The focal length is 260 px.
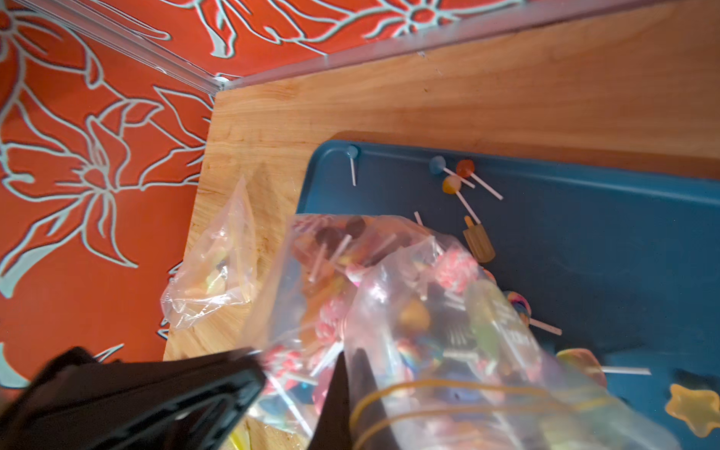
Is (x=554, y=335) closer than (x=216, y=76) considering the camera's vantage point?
Yes

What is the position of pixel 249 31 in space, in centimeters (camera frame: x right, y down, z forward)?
(-16.2, -26.6, 36.5)

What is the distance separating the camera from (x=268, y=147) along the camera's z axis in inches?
15.90

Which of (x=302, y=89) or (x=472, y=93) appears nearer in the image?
(x=472, y=93)

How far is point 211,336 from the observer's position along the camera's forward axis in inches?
17.92

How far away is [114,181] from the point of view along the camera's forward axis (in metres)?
0.487

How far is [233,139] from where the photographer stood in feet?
1.571

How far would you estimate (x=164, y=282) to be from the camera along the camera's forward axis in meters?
0.592

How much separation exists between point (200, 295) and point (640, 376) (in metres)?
0.462

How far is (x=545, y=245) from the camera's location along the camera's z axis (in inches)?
7.10

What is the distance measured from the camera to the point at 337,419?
0.216 ft

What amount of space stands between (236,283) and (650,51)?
457 mm

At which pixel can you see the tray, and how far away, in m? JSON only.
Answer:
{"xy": [588, 253], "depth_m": 0.167}

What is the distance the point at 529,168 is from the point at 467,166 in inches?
1.68

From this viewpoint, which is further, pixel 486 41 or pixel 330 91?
pixel 330 91

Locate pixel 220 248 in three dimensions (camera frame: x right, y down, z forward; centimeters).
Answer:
(-20.8, 3.2, 37.7)

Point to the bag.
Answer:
(431,312)

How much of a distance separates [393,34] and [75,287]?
0.687 m

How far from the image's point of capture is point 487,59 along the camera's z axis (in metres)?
0.218
